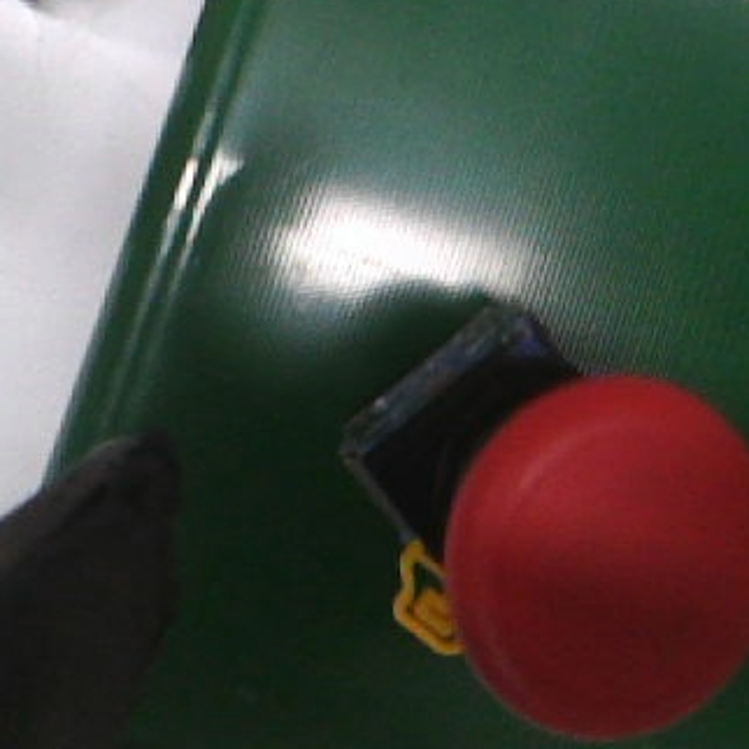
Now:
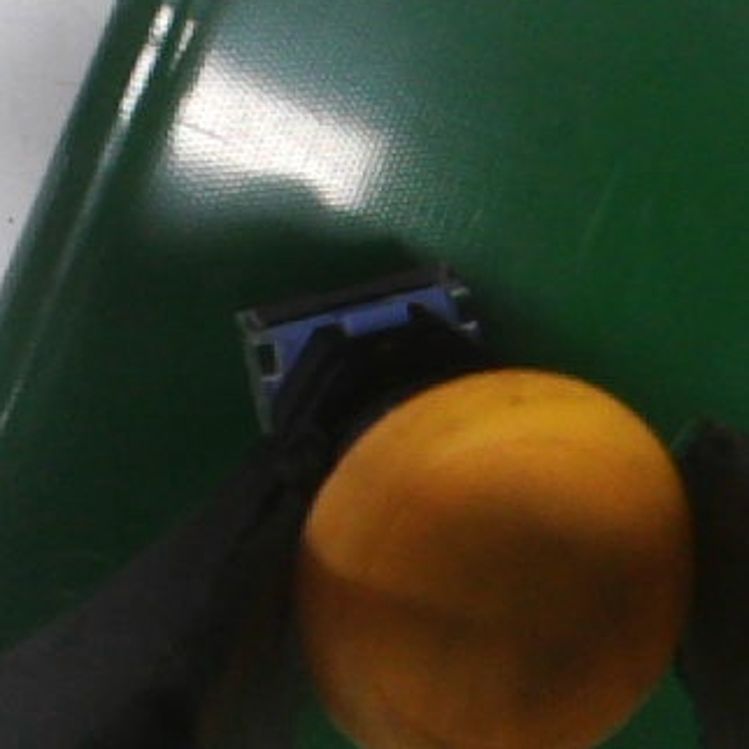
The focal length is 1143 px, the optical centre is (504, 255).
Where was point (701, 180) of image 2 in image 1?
[719, 207]
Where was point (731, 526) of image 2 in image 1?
on the gripper
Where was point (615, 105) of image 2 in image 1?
[627, 144]
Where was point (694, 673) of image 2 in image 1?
moved
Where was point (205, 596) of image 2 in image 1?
on the gripper
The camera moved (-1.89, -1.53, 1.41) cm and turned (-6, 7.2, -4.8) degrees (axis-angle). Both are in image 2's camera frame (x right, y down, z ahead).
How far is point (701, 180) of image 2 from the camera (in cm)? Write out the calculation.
In image 1: (719, 207)
Lens distortion: small
With the camera's turn undone = (719, 207) rotated by (6, -7.2, 4.8) degrees = (583, 100)
Parallax in x = 583 − 701 = -118 px
Pixels from centre = 583 − 504 = 79 px
Depth = (focal length × move right − pixels from centre × move ahead) / parallax = (1143 × (-1.89) − 79 × 1.41) / (-118) = (-2160.27 − 111.39) / (-118) = -2271.66 / (-118) = 19.3 cm
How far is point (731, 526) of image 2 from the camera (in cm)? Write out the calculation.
In image 1: it moves with the camera, so can't triangulate
Depth ≈ 10.3 cm
